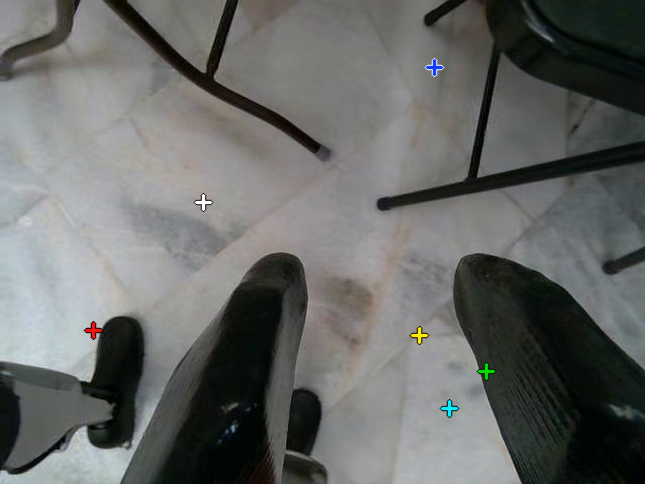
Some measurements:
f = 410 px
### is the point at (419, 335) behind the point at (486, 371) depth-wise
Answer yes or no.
Yes

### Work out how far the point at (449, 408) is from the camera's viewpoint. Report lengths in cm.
65.5 cm

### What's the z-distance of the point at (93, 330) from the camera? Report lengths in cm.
65.8 cm

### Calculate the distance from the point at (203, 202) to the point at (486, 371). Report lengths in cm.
67.5 cm

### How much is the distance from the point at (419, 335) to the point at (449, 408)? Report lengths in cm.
12.4 cm

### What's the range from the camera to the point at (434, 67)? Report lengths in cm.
79.8 cm

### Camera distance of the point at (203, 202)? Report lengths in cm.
70.7 cm

